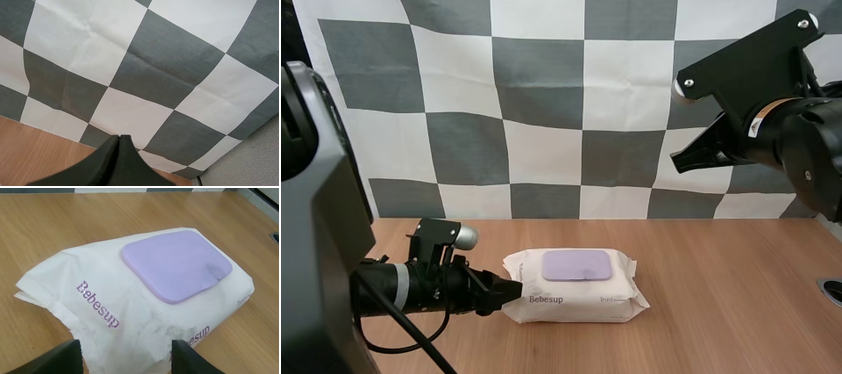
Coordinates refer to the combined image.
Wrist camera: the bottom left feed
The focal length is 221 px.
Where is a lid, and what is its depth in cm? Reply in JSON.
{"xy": [178, 263], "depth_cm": 18.1}
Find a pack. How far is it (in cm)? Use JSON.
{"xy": [107, 314], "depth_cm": 14.8}
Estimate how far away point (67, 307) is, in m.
0.16
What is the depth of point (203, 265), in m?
0.19
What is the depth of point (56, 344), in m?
0.18
